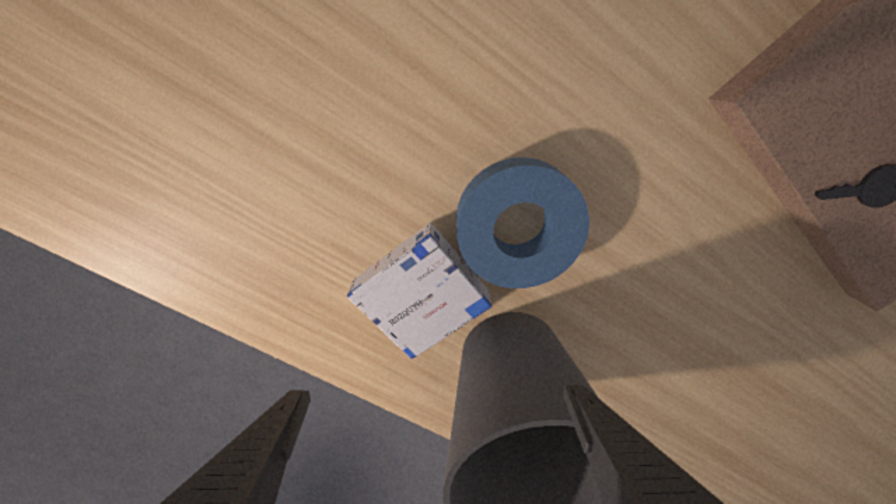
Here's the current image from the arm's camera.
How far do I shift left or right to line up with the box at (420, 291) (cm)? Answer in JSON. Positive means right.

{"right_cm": -0.9}

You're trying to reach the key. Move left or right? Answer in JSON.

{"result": "right"}

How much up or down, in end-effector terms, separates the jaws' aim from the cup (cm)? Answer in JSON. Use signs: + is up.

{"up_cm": -3.8}

